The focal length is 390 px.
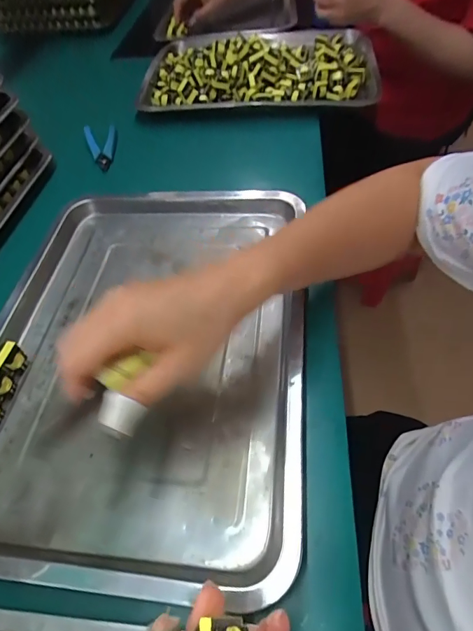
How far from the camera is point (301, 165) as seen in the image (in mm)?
667

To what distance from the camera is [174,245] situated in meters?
0.444

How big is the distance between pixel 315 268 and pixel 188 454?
176 millimetres

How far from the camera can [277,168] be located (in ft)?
2.302

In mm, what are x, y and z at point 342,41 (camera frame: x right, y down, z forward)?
(183, -473, 672)

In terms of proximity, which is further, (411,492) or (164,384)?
(411,492)

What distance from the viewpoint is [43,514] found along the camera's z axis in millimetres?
278

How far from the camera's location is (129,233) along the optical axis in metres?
0.456

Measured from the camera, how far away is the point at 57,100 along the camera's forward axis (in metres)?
1.045

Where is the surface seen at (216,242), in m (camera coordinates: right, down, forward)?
(-0.023, -0.083, 0.440)

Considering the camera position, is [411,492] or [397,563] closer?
[397,563]

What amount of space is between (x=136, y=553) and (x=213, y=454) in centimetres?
8.1

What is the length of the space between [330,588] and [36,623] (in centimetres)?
17.6

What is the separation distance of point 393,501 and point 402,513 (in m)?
0.020

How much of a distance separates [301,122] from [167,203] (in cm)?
26.5

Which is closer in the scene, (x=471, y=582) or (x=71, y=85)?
(x=471, y=582)

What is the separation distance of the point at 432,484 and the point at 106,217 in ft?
1.486

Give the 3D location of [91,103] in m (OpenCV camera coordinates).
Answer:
(-0.387, -0.565, 1.036)

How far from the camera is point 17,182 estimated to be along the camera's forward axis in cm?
51.7

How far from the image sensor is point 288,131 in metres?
0.601

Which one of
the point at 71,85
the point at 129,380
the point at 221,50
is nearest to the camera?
the point at 129,380

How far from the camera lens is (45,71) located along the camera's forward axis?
39.45 inches

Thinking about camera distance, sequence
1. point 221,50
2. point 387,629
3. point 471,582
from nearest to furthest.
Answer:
point 471,582, point 387,629, point 221,50
